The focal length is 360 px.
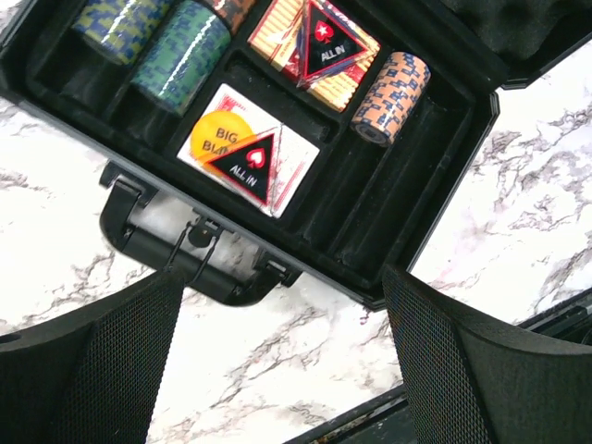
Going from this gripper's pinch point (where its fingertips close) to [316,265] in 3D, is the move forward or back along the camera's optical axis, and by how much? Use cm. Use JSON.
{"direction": "forward", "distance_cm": 13.5}

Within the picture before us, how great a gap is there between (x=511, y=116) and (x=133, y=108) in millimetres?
363

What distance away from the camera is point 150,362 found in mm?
116

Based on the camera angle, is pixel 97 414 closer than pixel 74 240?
Yes

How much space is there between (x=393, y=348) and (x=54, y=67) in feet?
1.21

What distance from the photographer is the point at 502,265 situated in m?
0.40

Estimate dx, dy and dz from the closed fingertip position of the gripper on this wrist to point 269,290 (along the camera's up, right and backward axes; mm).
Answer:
(-33, -17, -142)

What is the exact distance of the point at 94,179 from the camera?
0.27 m

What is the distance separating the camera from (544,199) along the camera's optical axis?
1.320 feet

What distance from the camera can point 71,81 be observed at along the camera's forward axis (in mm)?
243

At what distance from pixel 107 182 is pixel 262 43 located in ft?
0.50

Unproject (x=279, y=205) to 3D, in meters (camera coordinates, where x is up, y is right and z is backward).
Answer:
(0.016, -0.015, -0.289)

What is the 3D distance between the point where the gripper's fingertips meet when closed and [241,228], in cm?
11.5

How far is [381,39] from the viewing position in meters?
0.30

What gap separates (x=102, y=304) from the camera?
10.0 centimetres

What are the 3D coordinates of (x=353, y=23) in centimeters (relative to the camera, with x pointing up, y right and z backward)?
(16.4, 4.4, -29.1)

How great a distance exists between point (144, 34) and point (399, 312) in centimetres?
24.0

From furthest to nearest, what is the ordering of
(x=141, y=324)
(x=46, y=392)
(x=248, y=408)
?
(x=248, y=408) > (x=141, y=324) > (x=46, y=392)

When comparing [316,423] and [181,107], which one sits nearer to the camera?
[181,107]

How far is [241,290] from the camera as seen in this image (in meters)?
0.29

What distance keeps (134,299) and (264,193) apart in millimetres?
180

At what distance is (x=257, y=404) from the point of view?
0.33 meters

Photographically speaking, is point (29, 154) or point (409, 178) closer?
point (29, 154)

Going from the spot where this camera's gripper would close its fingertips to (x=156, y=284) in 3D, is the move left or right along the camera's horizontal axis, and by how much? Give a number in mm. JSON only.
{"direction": "left", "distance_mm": 41}

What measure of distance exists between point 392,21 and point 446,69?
61 mm

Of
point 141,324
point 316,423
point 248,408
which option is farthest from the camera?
point 316,423

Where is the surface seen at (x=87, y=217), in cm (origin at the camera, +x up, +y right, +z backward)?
(0.7, -16.2, -27.5)
